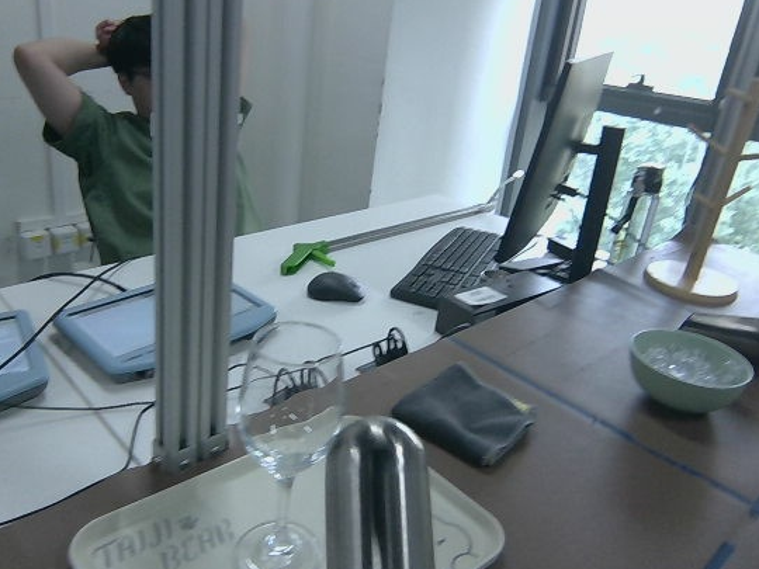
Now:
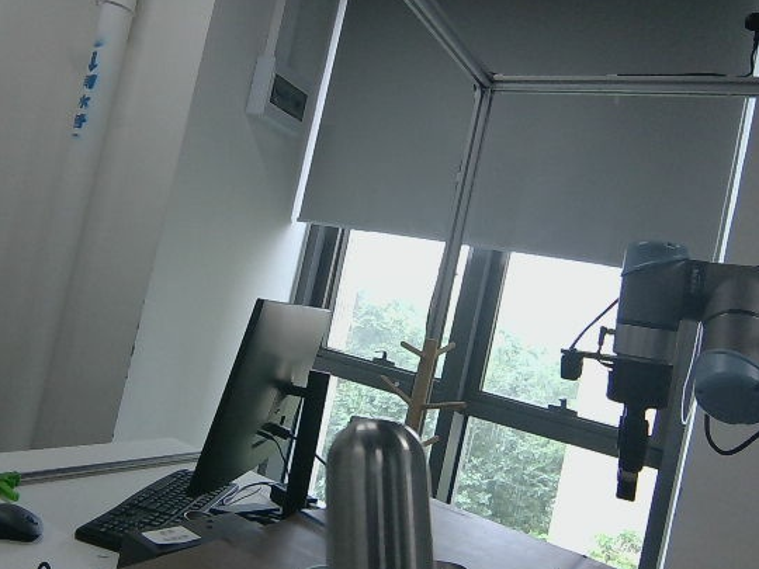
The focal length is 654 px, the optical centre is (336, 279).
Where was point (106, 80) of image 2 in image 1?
out of view
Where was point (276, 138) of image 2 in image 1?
out of view
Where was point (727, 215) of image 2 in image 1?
out of view
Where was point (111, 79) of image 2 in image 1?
out of view
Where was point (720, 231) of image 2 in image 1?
out of view
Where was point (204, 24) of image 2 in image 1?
out of view
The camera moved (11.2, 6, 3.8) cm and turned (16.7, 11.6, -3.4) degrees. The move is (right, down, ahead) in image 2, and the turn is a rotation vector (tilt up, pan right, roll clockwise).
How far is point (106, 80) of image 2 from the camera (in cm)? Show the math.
In image 1: out of view, so can't triangulate
Estimated depth ≈ 260.5 cm
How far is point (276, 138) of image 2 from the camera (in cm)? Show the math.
In image 1: out of view, so can't triangulate
Estimated depth ≈ 305.0 cm
